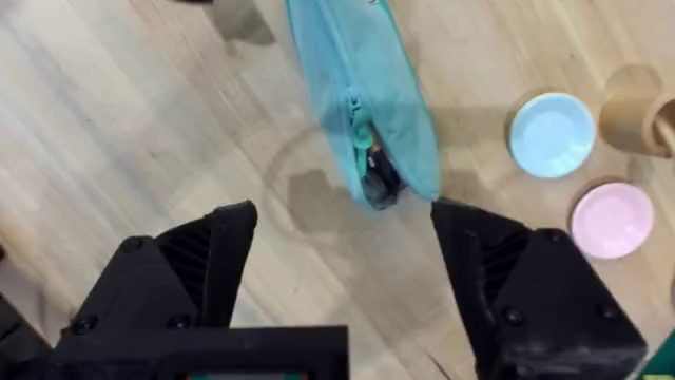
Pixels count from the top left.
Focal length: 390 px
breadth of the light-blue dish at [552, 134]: 8.2 centimetres.
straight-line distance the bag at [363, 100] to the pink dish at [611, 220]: 29.2 centimetres.
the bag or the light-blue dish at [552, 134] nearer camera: The bag.
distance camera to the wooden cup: 33.2 centimetres.
